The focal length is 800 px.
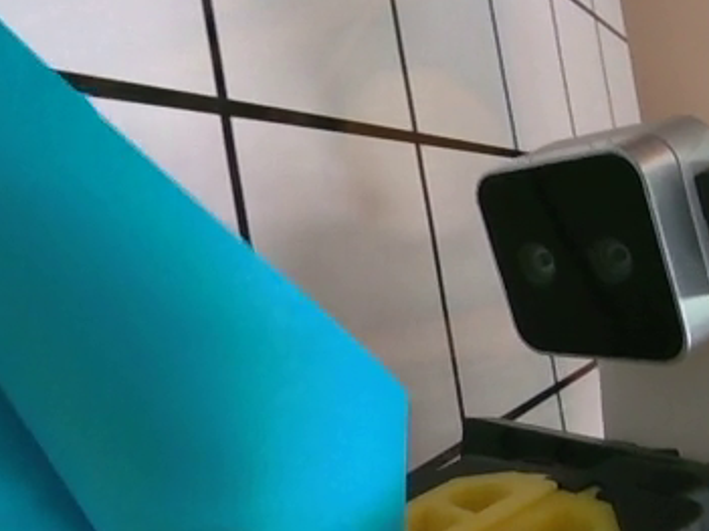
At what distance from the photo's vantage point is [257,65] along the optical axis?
0.192m

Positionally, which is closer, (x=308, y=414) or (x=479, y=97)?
(x=308, y=414)

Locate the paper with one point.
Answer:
(73, 326)

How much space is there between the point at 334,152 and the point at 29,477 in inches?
5.17

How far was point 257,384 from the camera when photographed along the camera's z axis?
0.095 metres

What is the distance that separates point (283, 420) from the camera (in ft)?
0.324

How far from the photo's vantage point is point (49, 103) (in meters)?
0.086

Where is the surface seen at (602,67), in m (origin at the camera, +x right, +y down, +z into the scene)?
(0.154, -0.124, 0.528)

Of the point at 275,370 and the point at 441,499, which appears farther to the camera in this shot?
the point at 441,499

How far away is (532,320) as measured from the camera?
0.571ft

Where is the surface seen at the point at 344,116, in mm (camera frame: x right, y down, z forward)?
(-3, -41, 225)

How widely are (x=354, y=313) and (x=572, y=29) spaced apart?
0.323 metres

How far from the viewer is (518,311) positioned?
177mm

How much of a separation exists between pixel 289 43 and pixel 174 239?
12.9 cm

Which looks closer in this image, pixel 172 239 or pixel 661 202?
pixel 172 239

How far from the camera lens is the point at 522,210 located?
0.167 meters

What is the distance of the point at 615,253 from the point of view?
0.153 m

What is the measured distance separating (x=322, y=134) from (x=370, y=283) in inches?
1.70
